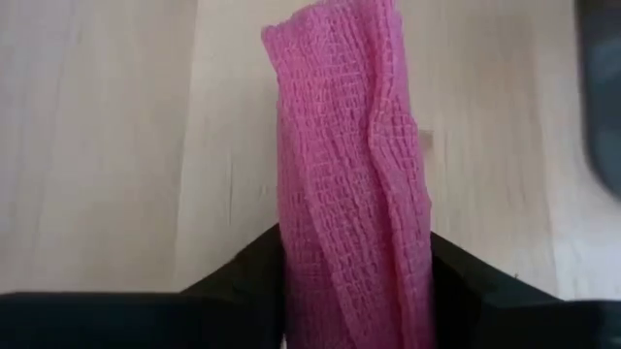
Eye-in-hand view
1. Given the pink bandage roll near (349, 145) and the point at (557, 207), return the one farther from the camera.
point at (557, 207)
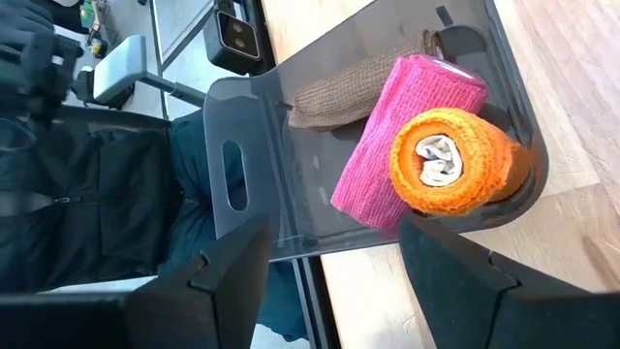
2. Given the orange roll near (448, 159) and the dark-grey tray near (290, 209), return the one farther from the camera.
dark-grey tray
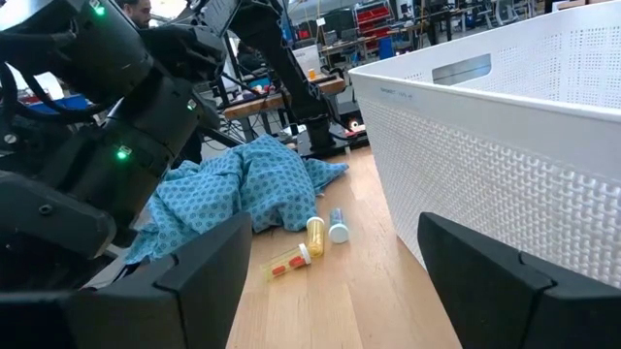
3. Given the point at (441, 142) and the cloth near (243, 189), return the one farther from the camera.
cloth near (243, 189)
